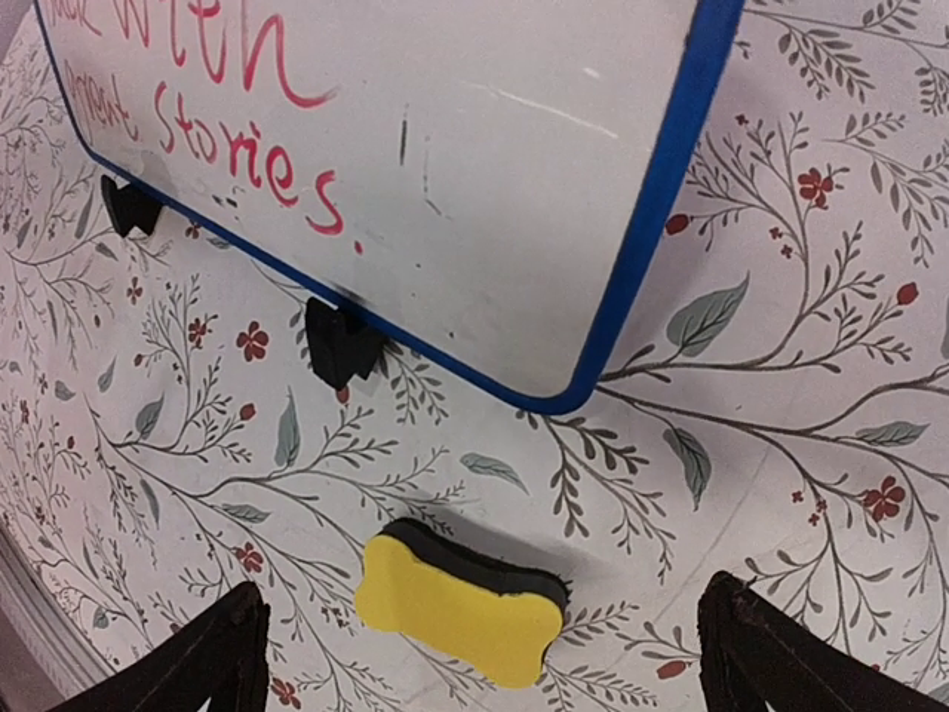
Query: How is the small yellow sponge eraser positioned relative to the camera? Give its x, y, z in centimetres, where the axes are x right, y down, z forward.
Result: [0.3, 8.1, 14.5]
